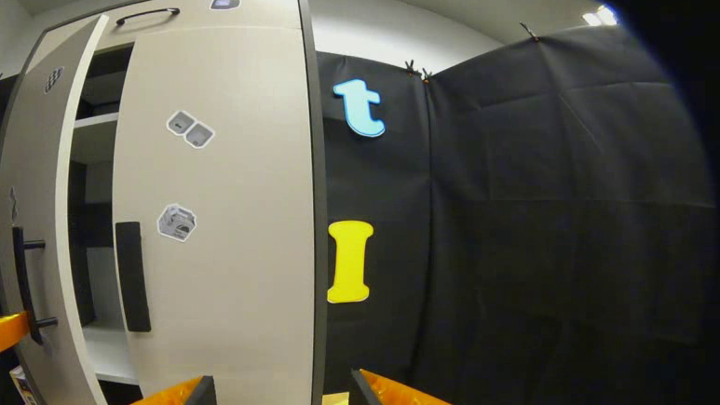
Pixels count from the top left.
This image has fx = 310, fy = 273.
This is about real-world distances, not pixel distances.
| the spot at (332, 79) / the spot at (412, 56) distance | 55.5 centimeters |
| est. distance the spot at (228, 128) to the spot at (476, 321) | 100.7 centimeters |
| proximity winner the spot at (228, 128) vs the spot at (106, 220) | the spot at (228, 128) |
| closer to camera (the spot at (143, 146) vs the spot at (332, 79)) | the spot at (143, 146) |
| depth of the spot at (412, 56) | 136.0 centimeters |
